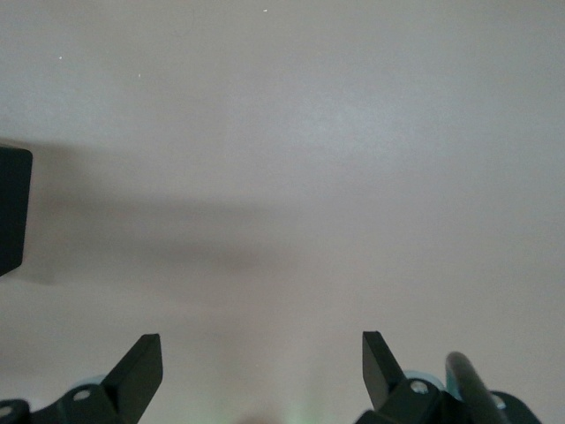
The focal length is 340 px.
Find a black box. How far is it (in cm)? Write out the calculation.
Location: (14, 159)
Edges: (16, 148), (16, 267)
Apparent span = 267 - 148 = 119 px
Actual span ≈ 21.6 cm
Depth = focal length * actual span / apparent span = 340 * 21.6 / 119 = 61.7 cm
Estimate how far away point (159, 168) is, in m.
0.611
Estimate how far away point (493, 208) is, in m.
0.610
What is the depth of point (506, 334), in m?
0.645
